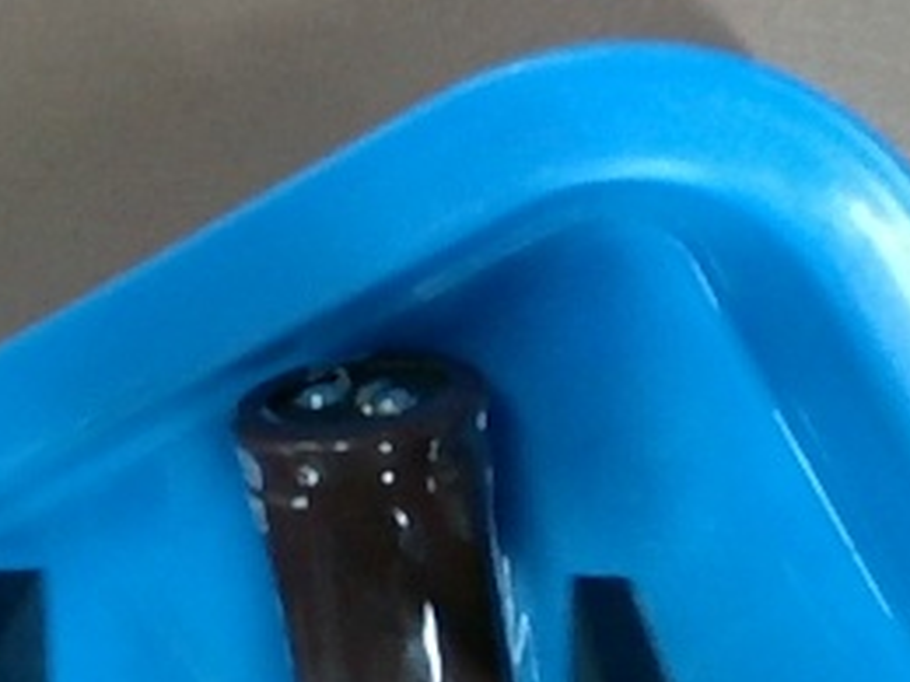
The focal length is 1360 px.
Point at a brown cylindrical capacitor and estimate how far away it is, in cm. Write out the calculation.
Location: (365, 452)
Endpoints: (295, 666), (501, 627)
Size in the image = √((501 - 295)² + (666 - 627)²) = 210 px
Actual size ≈ 2.3 cm
Distance from the camera = focal length × actual size / size in the image = 1360 × 2.3 / 210 = 14.9 cm
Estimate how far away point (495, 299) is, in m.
0.166
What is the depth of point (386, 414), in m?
0.147
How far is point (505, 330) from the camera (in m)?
0.167
